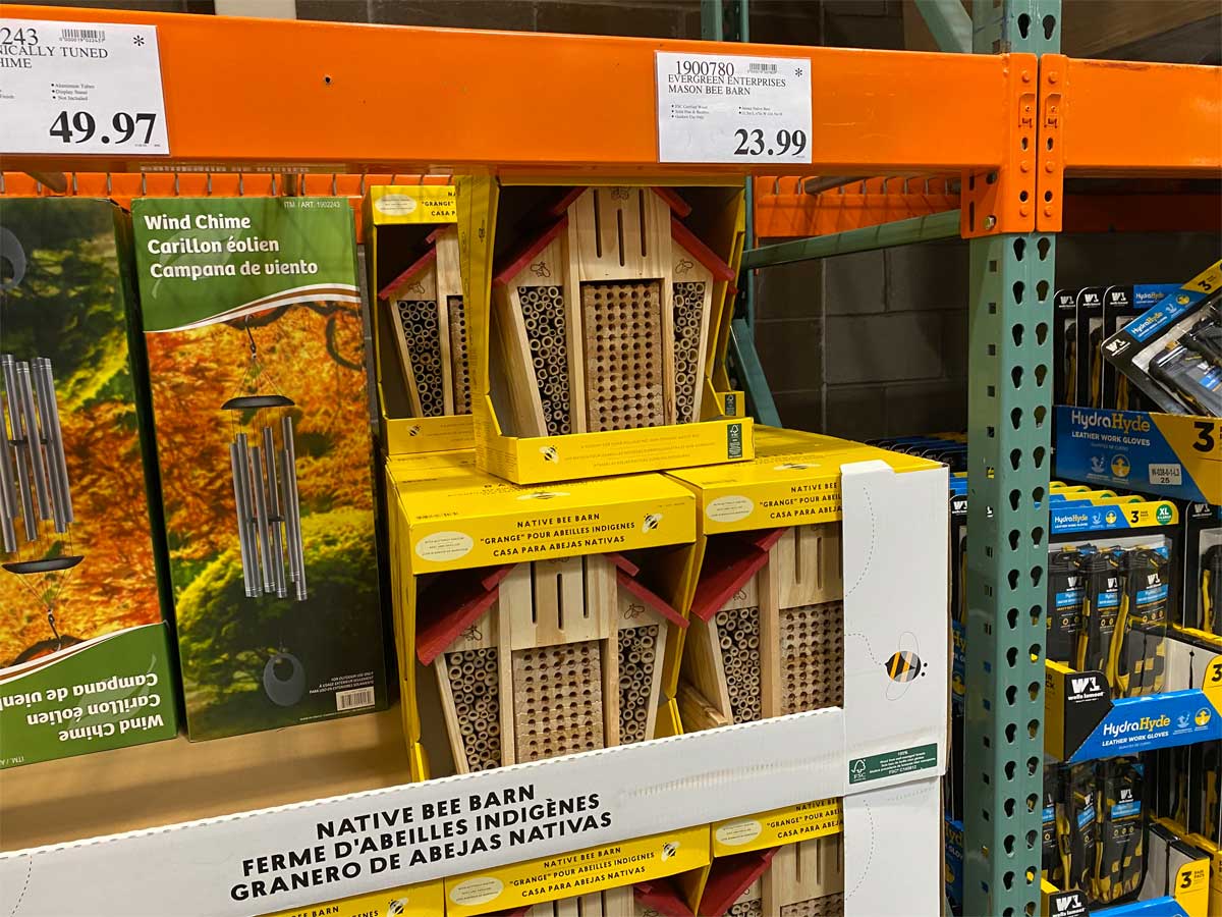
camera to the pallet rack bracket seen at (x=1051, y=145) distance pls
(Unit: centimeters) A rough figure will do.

About 139 centimeters

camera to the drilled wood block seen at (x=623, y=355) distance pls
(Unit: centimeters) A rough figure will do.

About 143 centimeters

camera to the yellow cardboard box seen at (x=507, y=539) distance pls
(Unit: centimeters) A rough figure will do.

About 125 centimeters

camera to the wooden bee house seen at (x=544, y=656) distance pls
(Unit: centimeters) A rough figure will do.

About 134 centimeters

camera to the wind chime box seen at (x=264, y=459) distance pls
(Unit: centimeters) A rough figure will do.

About 155 centimeters

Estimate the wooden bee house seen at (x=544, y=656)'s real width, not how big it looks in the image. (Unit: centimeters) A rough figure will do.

About 28 centimeters

